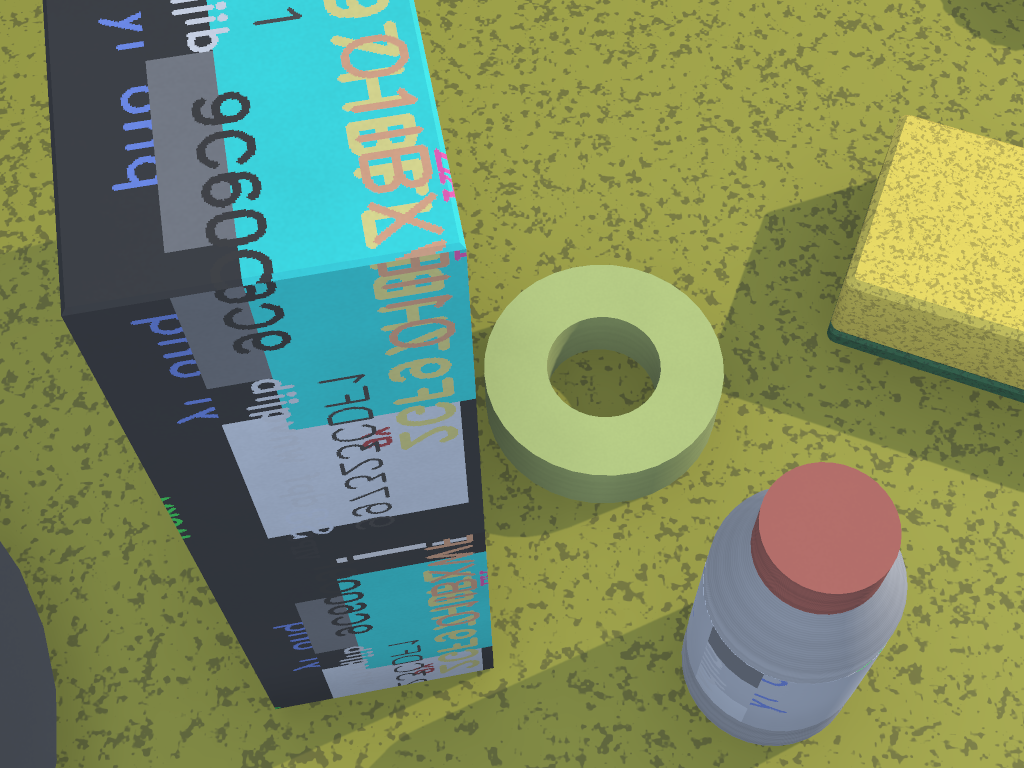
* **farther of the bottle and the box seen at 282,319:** the bottle
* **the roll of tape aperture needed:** 6.6 centimetres
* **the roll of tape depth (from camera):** 42.9 centimetres
